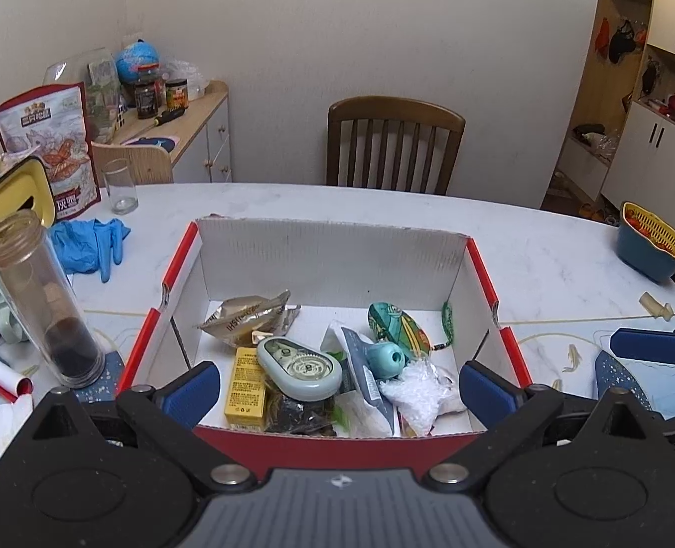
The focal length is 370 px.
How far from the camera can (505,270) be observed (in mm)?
506

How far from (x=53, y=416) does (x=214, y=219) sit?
298mm

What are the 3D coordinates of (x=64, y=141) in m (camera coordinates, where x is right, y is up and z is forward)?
(-0.436, 0.213, 0.450)

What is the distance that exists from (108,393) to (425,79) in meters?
1.218

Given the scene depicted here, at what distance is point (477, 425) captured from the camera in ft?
1.023

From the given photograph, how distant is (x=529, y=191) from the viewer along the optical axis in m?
1.397

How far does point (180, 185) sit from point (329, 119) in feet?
2.006

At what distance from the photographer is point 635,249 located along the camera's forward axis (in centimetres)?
52.1

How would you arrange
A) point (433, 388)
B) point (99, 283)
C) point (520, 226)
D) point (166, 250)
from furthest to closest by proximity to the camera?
point (520, 226) > point (166, 250) > point (99, 283) > point (433, 388)

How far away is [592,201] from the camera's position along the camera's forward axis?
238.3 centimetres

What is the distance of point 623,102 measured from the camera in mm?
1877

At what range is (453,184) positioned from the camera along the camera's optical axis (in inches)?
53.75

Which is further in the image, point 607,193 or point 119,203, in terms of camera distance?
point 607,193

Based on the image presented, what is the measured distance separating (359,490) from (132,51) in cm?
121.3

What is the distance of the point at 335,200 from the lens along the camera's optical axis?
1.998 ft

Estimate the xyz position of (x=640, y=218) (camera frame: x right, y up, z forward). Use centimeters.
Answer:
(64.7, 11.9, 59.6)

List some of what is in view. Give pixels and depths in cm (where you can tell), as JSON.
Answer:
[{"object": "glossy mint tape dispenser", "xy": [301, 368], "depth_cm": 28.7}, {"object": "red cardboard box", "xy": [325, 437]}, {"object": "marble worktop", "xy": [544, 263], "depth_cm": 52.9}]

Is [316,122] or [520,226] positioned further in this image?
[316,122]
